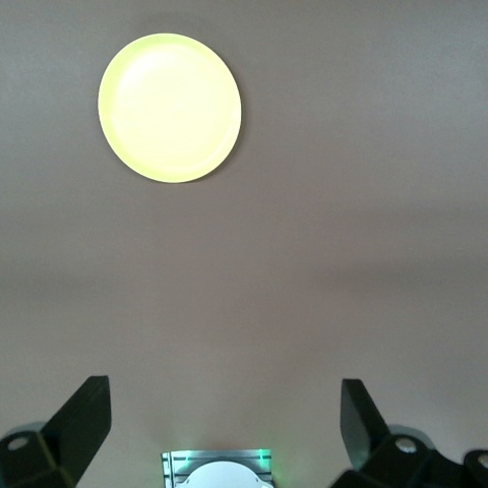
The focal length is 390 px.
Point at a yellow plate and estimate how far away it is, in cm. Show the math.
Position in the image: (168, 101)
Opposite edges: (169, 34), (169, 181)
Size in pixels = 181 - 34 = 147 px
True size ≈ 18.5 cm
Depth = focal length * true size / size in pixels = 390 * 18.5 / 147 = 49.1 cm
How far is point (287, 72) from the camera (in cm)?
51.6
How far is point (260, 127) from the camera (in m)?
0.536
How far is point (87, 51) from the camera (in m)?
0.501
